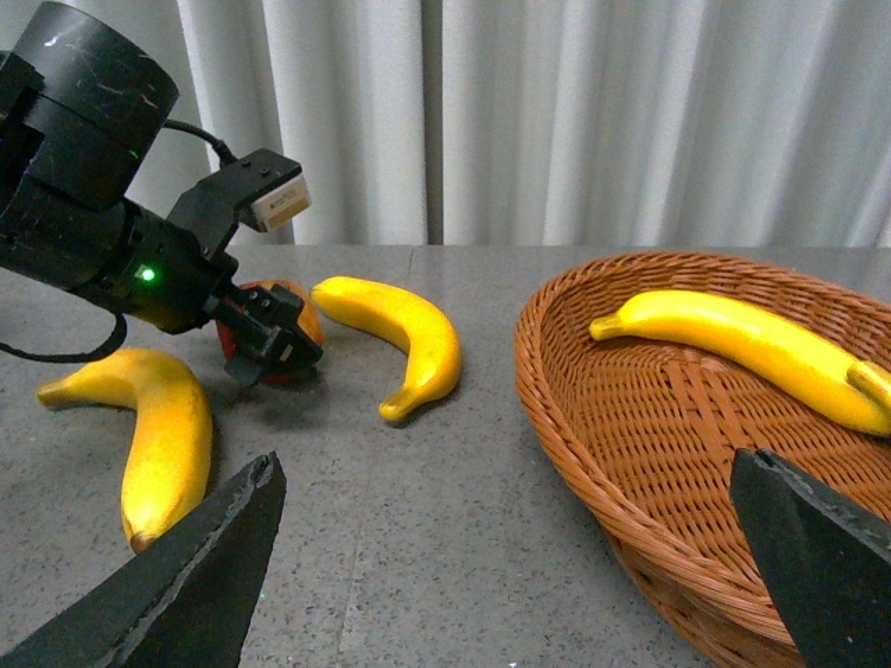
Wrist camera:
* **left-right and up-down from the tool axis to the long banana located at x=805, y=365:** right: 8.5 inches, down: 4.5 inches
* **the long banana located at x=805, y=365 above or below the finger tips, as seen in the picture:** above
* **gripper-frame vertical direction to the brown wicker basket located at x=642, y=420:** down
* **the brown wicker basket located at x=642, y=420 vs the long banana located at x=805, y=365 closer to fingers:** the brown wicker basket
